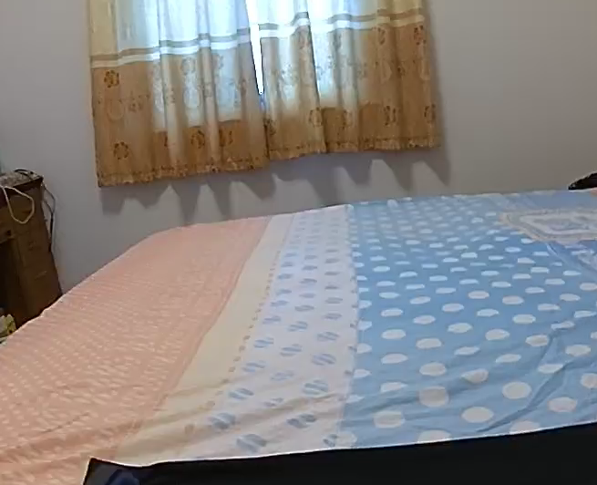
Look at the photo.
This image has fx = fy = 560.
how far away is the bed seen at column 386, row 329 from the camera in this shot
Roughly 740 mm.
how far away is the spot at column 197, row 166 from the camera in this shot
Roughly 2430 mm.
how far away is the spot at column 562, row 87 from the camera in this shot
Roughly 2253 mm.
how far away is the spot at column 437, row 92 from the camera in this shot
Roughly 2330 mm.
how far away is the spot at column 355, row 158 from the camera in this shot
Roughly 2436 mm.
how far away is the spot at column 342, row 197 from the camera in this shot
Roughly 2478 mm.
